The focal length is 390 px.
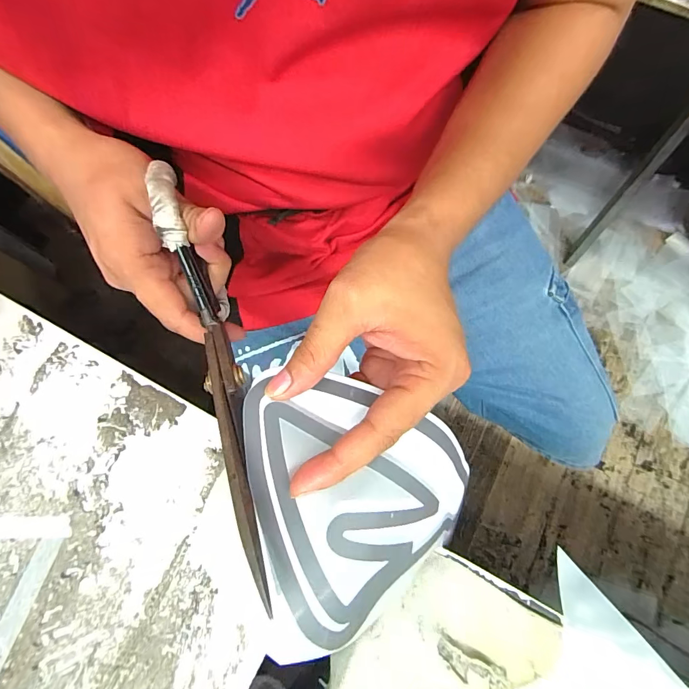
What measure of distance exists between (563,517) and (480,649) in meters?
0.905

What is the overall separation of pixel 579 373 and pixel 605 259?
0.894 m

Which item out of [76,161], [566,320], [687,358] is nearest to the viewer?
[76,161]

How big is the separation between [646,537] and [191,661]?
1.144m

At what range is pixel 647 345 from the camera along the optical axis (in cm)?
108.0

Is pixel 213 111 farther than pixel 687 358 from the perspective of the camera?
No

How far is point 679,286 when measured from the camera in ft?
3.567

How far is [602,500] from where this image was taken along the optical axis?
0.981 meters

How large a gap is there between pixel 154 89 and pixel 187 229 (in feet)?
0.281

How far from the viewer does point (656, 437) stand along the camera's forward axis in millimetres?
1022

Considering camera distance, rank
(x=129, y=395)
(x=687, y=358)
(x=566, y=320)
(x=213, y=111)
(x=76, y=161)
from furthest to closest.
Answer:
1. (x=687, y=358)
2. (x=566, y=320)
3. (x=129, y=395)
4. (x=213, y=111)
5. (x=76, y=161)

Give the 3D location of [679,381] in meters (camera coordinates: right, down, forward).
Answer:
(0.907, 0.100, 1.054)

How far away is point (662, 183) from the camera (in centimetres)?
117.1

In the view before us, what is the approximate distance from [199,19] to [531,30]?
20.7 cm

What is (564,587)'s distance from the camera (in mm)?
233

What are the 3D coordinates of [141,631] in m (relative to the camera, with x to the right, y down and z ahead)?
(-0.122, 0.172, 0.233)

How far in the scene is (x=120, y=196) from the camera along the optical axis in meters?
0.211

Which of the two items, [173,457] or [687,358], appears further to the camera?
[687,358]

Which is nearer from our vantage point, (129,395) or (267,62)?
(267,62)

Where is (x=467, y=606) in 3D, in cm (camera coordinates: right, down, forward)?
(7.4, 15.8, 23.5)

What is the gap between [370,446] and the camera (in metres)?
0.170

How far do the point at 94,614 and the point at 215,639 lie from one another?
7.6 centimetres

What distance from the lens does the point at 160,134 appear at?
24.5cm
